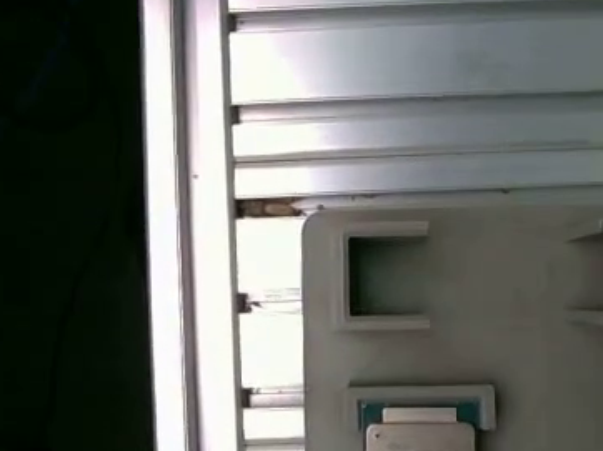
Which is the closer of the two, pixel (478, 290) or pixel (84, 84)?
pixel (478, 290)

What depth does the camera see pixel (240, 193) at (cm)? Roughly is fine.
28 cm

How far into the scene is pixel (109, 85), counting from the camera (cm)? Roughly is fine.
113 cm

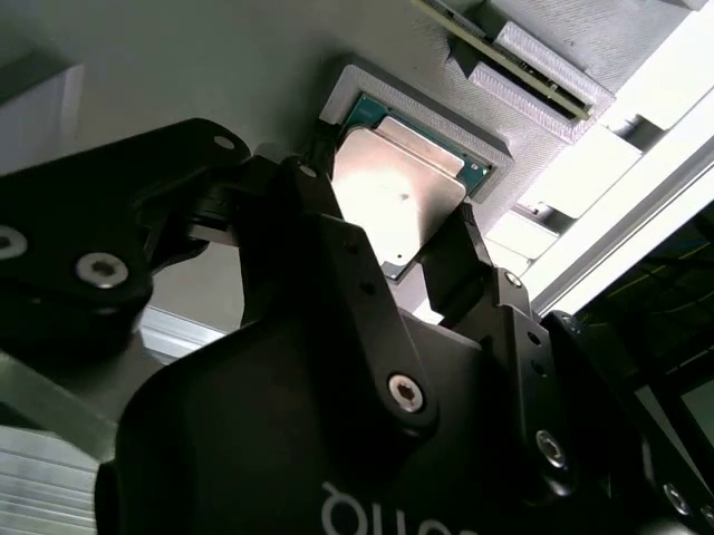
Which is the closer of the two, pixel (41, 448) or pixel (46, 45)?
pixel (46, 45)

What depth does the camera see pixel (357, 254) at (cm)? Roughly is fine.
9 cm

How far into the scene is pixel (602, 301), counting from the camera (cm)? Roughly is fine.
127 cm

